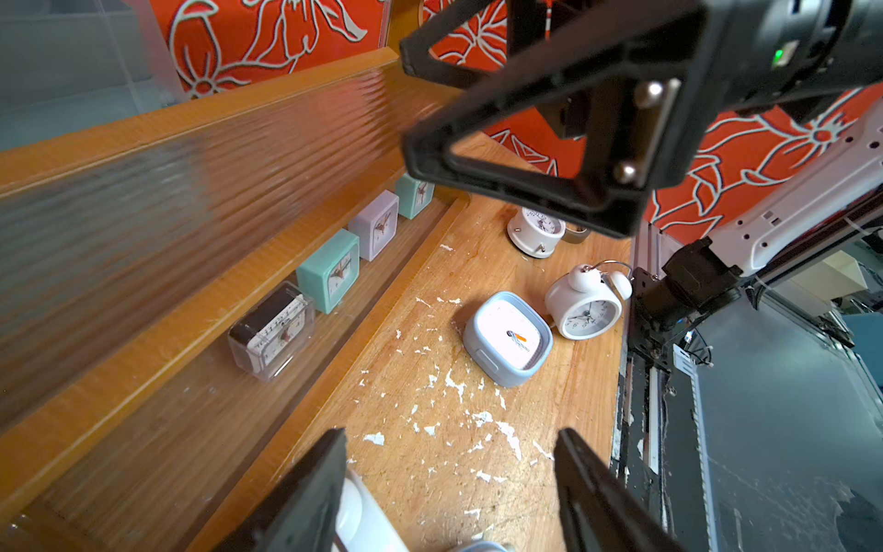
How far ahead of your fingertips is the tiny square clock at <329, 271>, counting only the way the gripper faces? Give it in millimeters. Digits only. 185
How far ahead of the fingertips is the teal clock at <412, 196>, measured along the gripper's pointing direction? Give it in millimeters. Digits only. 337
Does aligning the hand with the tiny square clock at <329, 271> involve moving right? Write 1 for yes and 0 for no. 0
Say whether the arm needs to shift left or right to align with the teal clock at <412, 196>. left
